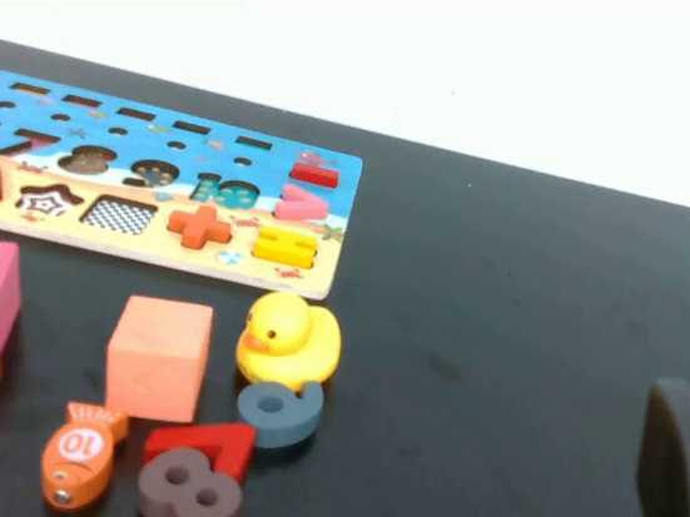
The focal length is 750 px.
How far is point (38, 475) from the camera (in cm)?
26.8
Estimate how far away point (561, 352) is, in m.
0.391
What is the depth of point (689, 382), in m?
0.395
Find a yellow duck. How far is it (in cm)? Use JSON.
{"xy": [287, 341], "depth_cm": 31.1}
